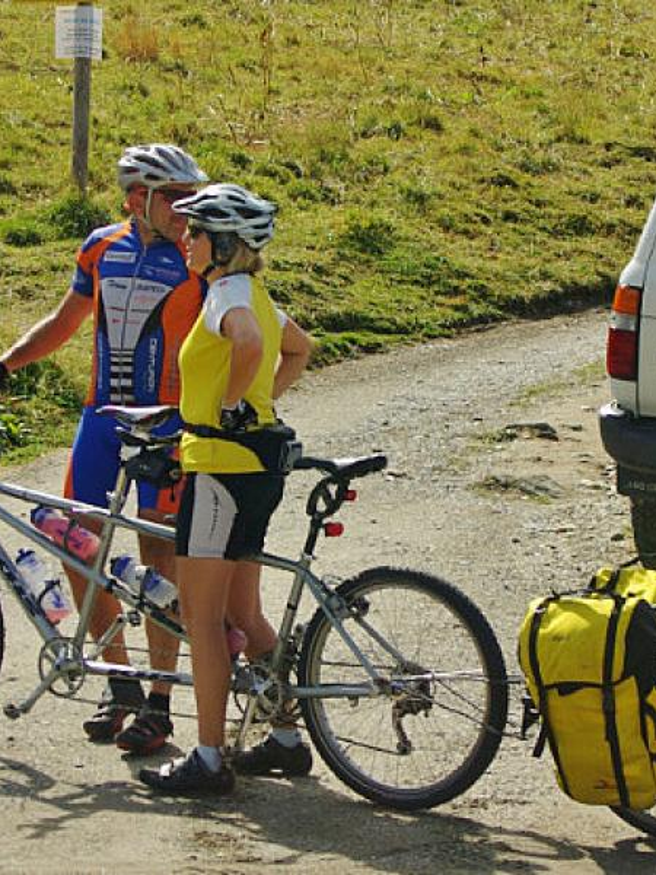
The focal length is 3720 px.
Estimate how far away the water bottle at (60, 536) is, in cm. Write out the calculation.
Edge pixels: (31, 510), (97, 552)
Real size ≈ 24.9 cm
Apparent size = √((97 - 31)² + (552 - 510)²) = 78 px
Distance = focal length · real size / apparent size = 3720 · 24.9 / 78 = 1187.5 cm
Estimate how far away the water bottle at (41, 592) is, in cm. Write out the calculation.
Edge pixels: (22, 548), (64, 620)
Real size ≈ 26.6 cm
Apparent size = √((64 - 22)² + (620 - 548)²) = 83 px
Distance = focal length · real size / apparent size = 3720 · 26.6 / 83 = 1192.2 cm
